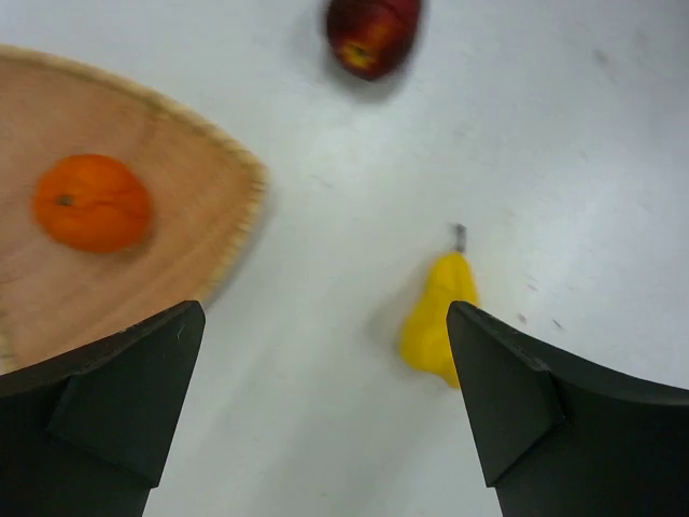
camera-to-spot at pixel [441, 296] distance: 0.280m
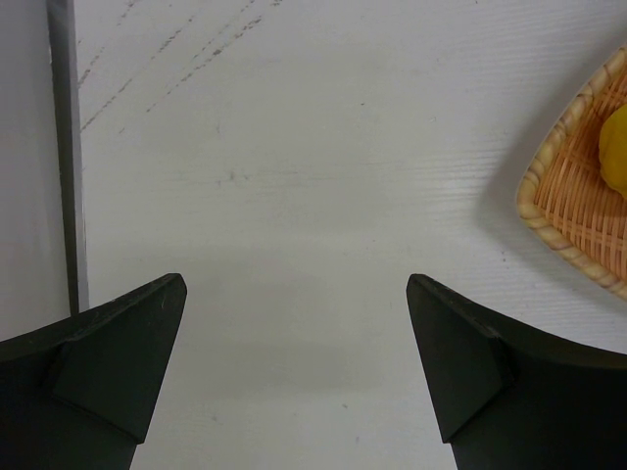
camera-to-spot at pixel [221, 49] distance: 0.269m
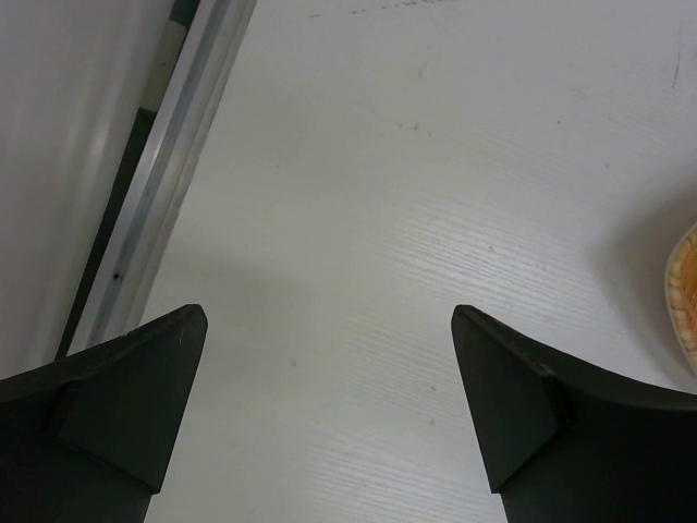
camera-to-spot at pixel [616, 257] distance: 0.305m
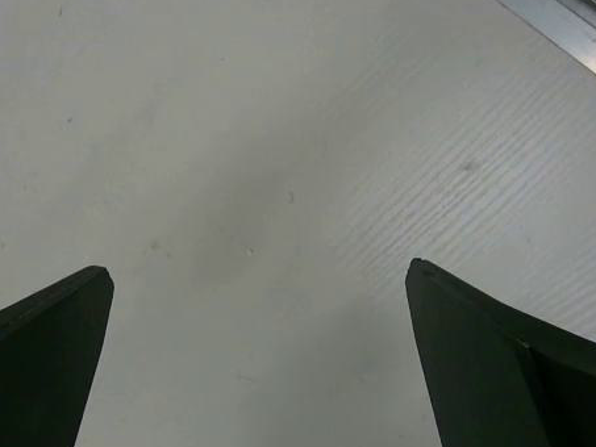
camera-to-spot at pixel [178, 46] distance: 0.324m
